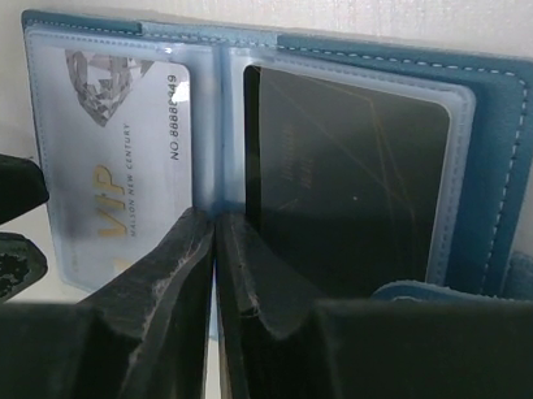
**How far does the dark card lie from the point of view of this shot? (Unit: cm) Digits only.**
11.3

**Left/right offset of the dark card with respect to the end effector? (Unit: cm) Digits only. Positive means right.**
2.9

